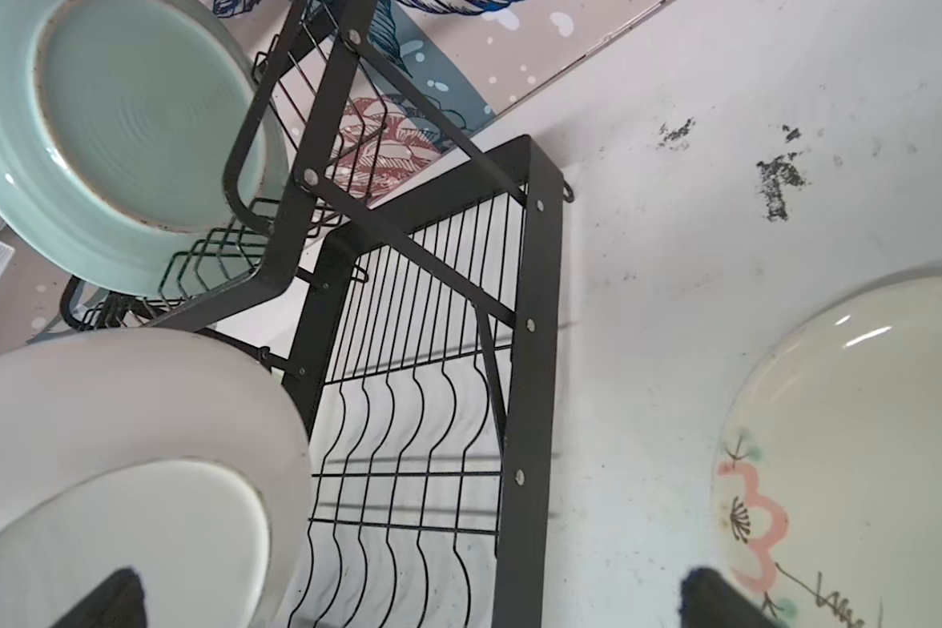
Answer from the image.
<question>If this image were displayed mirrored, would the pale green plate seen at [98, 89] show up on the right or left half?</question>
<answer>Right.</answer>
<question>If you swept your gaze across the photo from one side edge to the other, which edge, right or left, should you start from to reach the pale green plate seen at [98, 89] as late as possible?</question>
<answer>Right.</answer>
